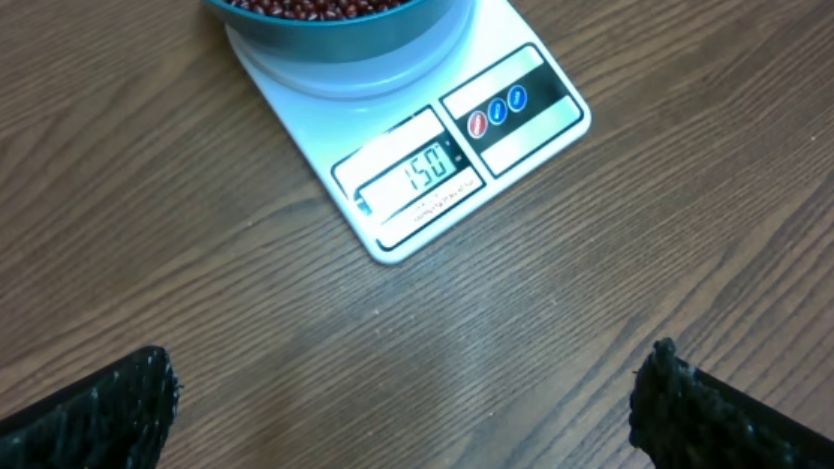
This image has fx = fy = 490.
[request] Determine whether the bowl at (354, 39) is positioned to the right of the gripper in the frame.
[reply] No
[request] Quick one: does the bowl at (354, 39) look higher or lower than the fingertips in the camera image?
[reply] Higher
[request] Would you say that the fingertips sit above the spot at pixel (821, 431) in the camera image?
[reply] Yes
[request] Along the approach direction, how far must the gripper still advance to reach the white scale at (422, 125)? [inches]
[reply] Approximately 7.6 inches
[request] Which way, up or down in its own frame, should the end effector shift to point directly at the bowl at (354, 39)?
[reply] Up
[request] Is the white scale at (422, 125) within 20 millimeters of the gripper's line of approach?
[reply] Yes
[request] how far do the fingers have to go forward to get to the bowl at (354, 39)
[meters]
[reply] Approximately 0.154 meters
